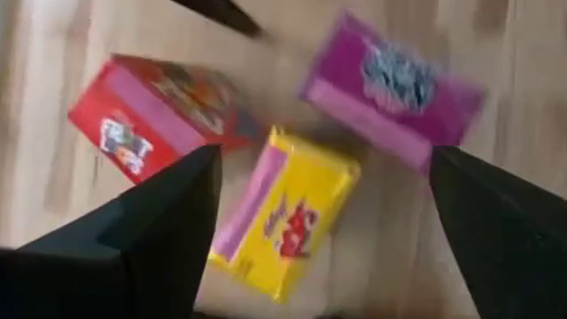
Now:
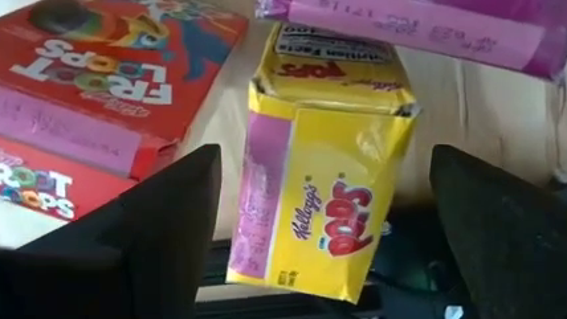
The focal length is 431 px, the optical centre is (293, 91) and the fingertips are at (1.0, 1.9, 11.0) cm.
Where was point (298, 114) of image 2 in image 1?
[293, 151]
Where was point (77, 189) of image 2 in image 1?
[151, 156]
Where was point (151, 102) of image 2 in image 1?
[211, 129]
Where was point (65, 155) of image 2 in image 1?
[158, 133]
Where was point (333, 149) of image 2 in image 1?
[305, 178]
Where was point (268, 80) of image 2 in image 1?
[282, 127]
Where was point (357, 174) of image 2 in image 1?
[313, 199]
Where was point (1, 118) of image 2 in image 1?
[137, 101]
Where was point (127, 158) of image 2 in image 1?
[189, 147]
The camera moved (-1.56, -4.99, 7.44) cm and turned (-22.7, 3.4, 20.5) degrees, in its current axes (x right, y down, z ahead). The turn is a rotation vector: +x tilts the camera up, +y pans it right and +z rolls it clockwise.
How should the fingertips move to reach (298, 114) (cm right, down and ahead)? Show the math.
Same point in image 1: (293, 151)
Lens distortion: small
With the camera's turn undone = (293, 151) rotated by (22.7, -3.4, -20.5) degrees = (258, -18)
Disparity in y = -18 - 114 = -132 px
Pixels from centre = -18 - 91 = -109 px
Depth = (focal length * move down - pixels from centre * move ahead) / disparity = (431 * (-4.99) - (-109) * 7.44) / (-132) = (-2150.69 - (-810.96)) / (-132) = -1339.73 / (-132) = 10.1 cm
Right of the camera = (x - centre x) * depth / focal length = (298 - 293) * 10.1 / 431 = 0.1 cm
Down from the camera = (y - centre y) * depth / focal length = (114 - 91) * 10.1 / 431 = 0.5 cm
From the fingertips = (right, down, depth) - fingertips = (0.1, 0.5, 10.1) - (1.0, 1.9, 11.0) = (-0.9, -1.4, -0.9) cm
If I closed now, would that point be between the fingertips? maybe
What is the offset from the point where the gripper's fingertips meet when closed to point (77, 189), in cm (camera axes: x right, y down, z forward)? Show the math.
Same point in image 1: (151, 156)
Lens distortion: small
With the camera's turn undone = (151, 156) rotated by (22.7, -3.4, -20.5) degrees = (125, 38)
Disparity in y = 38 - 189 = -151 px
Pixels from centre = 38 - 91 = -53 px
Depth = (focal length * move down - pixels from centre * move ahead) / disparity = (431 * (-4.99) - (-53) * 7.44) / (-151) = (-2150.69 - (-394.32)) / (-151) = -1756.37 / (-151) = 11.6 cm
Right of the camera = (x - centre x) * depth / focal length = (77 - 293) * 11.6 / 431 = -5.8 cm
Down from the camera = (y - centre y) * depth / focal length = (189 - 91) * 11.6 / 431 = 2.6 cm
From the fingertips = (right, down, depth) - fingertips = (-5.8, 2.6, 11.6) - (1.0, 1.9, 11.0) = (-6.8, 0.7, 0.6) cm
If I closed now, would that point be between the fingertips? no
